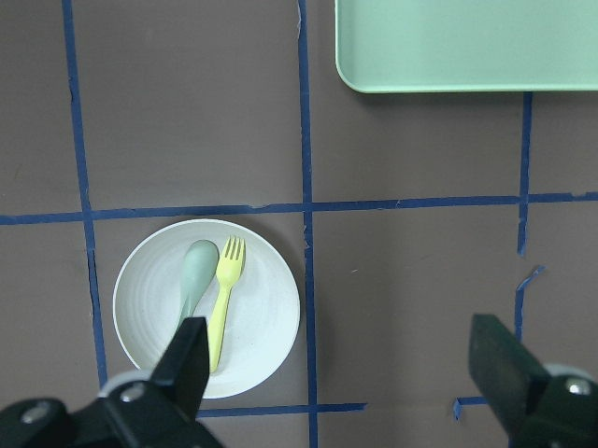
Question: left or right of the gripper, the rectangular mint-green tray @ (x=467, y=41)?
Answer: Hmm, right.

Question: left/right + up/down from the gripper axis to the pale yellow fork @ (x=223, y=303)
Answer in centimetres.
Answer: It's 10.7 centimetres to the left and 11.2 centimetres down.

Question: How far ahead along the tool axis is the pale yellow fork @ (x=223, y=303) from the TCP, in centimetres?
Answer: Roughly 29.2 centimetres ahead of the tips.

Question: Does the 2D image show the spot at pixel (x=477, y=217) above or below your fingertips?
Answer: The spot at pixel (x=477, y=217) appears above the fingertips in the 2D image.

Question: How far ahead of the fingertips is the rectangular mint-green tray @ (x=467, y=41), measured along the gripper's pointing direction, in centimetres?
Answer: 33.5 centimetres in the pointing direction.

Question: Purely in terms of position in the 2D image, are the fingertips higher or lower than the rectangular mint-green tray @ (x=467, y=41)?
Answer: In the 2D image, the fingertips appear lower than the rectangular mint-green tray @ (x=467, y=41).

